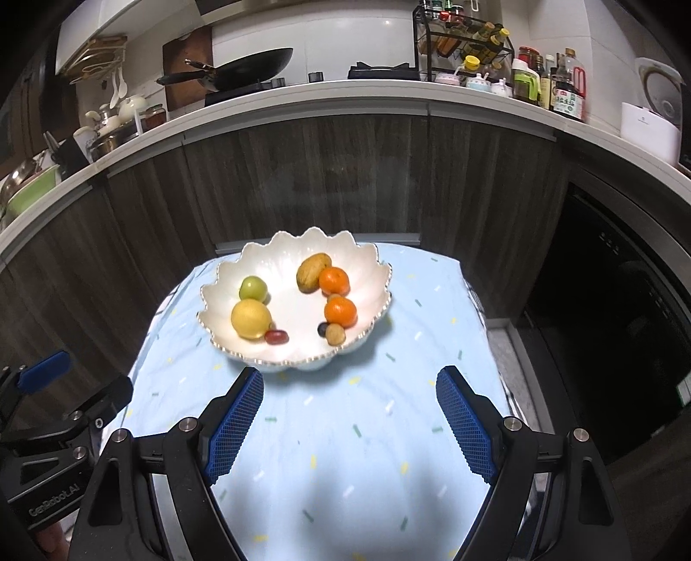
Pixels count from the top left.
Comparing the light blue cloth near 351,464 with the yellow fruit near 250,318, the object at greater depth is the yellow fruit.
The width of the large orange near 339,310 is 4.5 centimetres.
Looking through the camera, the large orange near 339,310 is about 35.8 centimetres away.
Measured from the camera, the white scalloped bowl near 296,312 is 40.8 centimetres away.
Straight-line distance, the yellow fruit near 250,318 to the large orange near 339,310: 12.2 centimetres.
